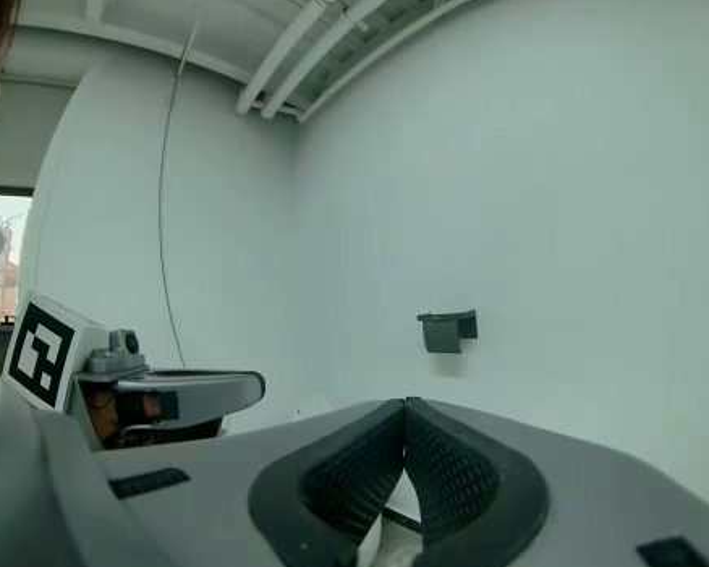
1. what's the real distance the spot at pixel 416,358 to the spot at pixel 531,200
Measure in metres. Answer in a sentence.
A straight line from the spot at pixel 416,358 to the spot at pixel 531,200 would be 0.692 meters long.
2. what's the real distance the spot at pixel 295,157 to the spot at pixel 287,65
Measure in metres. Answer in a sentence.
A straight line from the spot at pixel 295,157 to the spot at pixel 287,65 would be 0.665 meters long.
3. what's the real distance the spot at pixel 327,276 to the spot at pixel 387,345
Measure in metres. Answer in a sentence.
A straight line from the spot at pixel 327,276 to the spot at pixel 387,345 would be 0.524 meters long.
